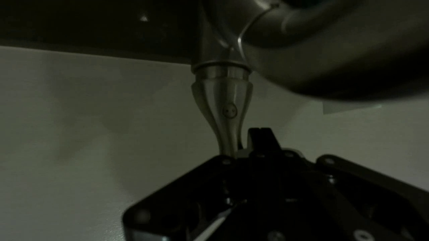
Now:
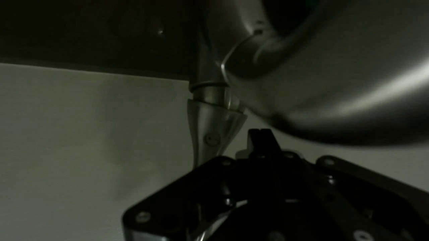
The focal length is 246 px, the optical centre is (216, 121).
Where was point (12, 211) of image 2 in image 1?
[7, 199]
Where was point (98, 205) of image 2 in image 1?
[96, 190]
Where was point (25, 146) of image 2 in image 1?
[17, 132]
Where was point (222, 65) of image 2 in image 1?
[238, 39]
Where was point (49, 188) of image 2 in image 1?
[45, 174]
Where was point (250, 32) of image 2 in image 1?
[265, 7]
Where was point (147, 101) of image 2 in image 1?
[143, 85]
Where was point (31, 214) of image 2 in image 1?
[26, 201]
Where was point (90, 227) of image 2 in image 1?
[90, 212]
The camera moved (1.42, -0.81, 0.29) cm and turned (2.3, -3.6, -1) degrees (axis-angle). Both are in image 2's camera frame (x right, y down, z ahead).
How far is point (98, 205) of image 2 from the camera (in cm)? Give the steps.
Match in image 1: (96, 190)
Lens distortion: small
With the camera's turn undone = (96, 190) rotated by (-2.3, 3.6, 1) degrees = (112, 197)
Shift in x = 112 - 98 = 14 px
Pixels from centre = 112 - 216 = -104 px
Depth = (focal length * move right - pixels from centre * move ahead) / shift = (246 * 1.42 - (-104) * 0.29) / 14 = (349.32 - (-30.16)) / 14 = 379.48 / 14 = 27.1 cm
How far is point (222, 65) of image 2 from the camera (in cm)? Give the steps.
Match in image 1: (238, 39)
Lens distortion: small
With the camera's turn undone = (238, 39) rotated by (-2.3, 3.6, 1) degrees = (255, 50)
Shift in x = 255 - 222 = 33 px
Pixels from centre = 255 - 216 = 39 px
Depth = (focal length * move right - pixels from centre * move ahead) / shift = (246 * 1.42 - 39 * 0.29) / 33 = (349.32 - 11.31) / 33 = 338.01 / 33 = 10.2 cm
